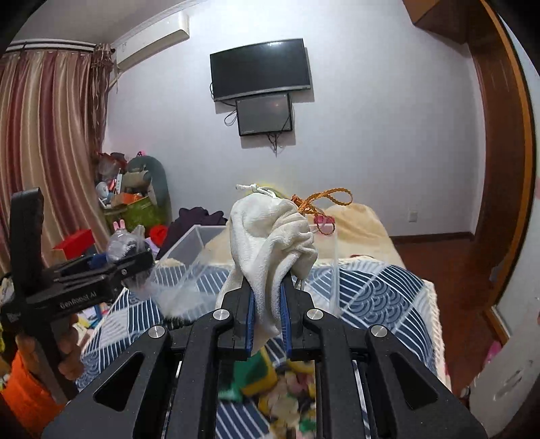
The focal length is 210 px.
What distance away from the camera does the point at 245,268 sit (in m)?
0.11

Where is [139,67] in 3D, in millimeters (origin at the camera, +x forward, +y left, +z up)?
(1343, 1234, 1562)

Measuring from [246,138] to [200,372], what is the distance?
163.6cm

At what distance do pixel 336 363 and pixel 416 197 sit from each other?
6.241 feet

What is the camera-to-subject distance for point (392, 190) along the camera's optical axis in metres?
1.46

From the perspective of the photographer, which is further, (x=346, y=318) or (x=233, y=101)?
(x=233, y=101)

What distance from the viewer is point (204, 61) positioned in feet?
4.24

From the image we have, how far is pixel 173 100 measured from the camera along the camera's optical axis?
146.1 cm

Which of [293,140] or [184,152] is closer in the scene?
[293,140]

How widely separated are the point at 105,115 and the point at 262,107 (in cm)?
172.5

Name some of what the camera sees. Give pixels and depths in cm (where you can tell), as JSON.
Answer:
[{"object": "orange cord", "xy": [307, 206]}, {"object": "pouch", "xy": [273, 236], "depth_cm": 11.9}, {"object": "blue-patterned desk", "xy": [371, 297], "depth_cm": 24.0}, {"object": "bin", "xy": [189, 250], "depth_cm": 35.9}]

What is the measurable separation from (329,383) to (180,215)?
1.01m

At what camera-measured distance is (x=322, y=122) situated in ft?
4.50

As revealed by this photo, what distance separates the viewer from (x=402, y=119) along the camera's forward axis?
121.3 cm

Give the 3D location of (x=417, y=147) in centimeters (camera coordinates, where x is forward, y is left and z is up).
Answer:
(127.0, -124.5, 62.2)

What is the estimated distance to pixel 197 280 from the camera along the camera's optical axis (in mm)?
351

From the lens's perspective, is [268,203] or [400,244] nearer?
[268,203]

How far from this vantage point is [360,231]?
0.75 meters
